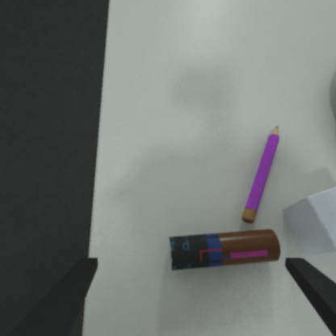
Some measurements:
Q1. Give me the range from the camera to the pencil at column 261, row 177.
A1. 18.8 centimetres

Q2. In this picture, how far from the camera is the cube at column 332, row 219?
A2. 15.0 centimetres

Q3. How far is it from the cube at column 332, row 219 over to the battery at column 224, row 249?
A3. 6.8 centimetres

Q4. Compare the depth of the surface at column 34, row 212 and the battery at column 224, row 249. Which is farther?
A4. The surface at column 34, row 212

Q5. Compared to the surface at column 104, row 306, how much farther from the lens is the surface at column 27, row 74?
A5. 93.6 centimetres

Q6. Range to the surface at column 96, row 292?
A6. 16.2 centimetres

